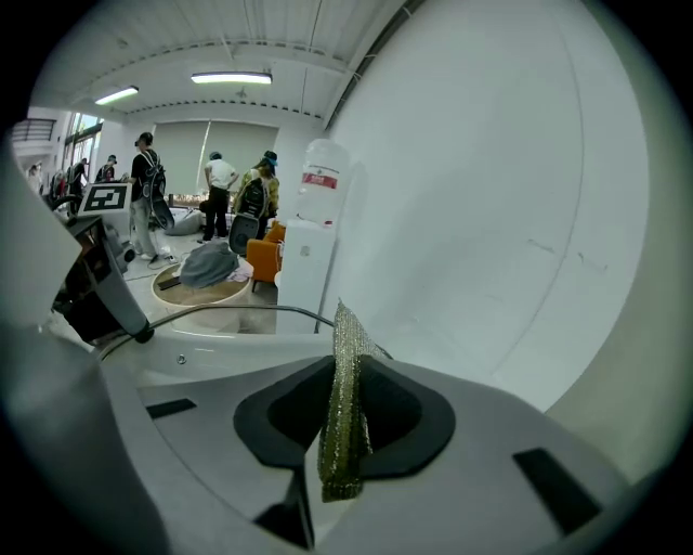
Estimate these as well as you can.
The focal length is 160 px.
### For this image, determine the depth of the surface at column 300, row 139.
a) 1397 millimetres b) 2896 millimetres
b

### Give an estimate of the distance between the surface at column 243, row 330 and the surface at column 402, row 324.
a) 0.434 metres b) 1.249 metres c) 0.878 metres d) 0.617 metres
b

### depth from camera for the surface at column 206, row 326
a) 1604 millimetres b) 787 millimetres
b

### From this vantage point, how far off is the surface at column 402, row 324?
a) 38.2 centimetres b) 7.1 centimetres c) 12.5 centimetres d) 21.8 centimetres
a

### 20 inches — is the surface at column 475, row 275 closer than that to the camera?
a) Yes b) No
a

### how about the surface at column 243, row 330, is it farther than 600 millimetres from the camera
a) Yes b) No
a

